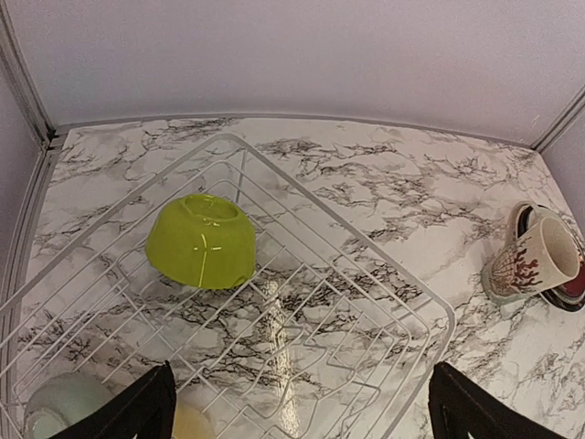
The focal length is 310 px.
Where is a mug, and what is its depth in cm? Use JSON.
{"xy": [539, 261], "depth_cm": 30.4}
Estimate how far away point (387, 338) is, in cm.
35.0
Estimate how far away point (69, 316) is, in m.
0.29
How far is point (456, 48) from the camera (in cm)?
43.3
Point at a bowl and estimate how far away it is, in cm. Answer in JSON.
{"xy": [202, 238], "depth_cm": 25.2}
